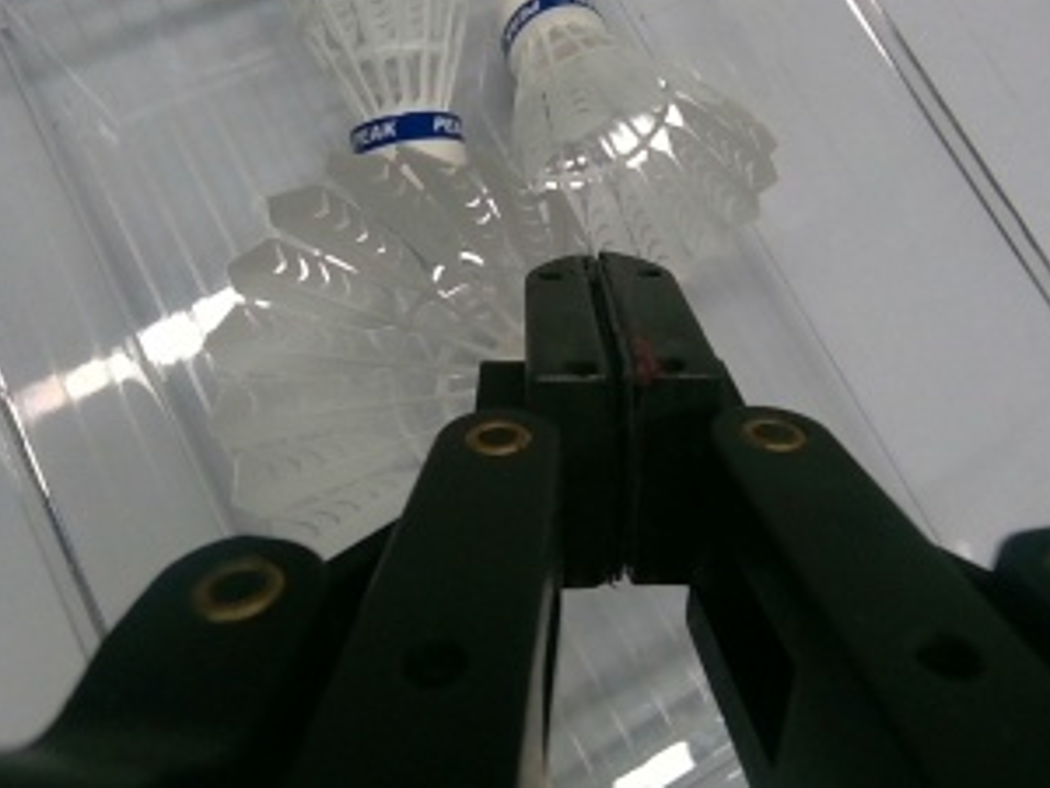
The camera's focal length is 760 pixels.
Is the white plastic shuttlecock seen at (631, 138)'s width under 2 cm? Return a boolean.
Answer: False
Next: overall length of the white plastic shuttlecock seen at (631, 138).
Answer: About 6.8 cm.
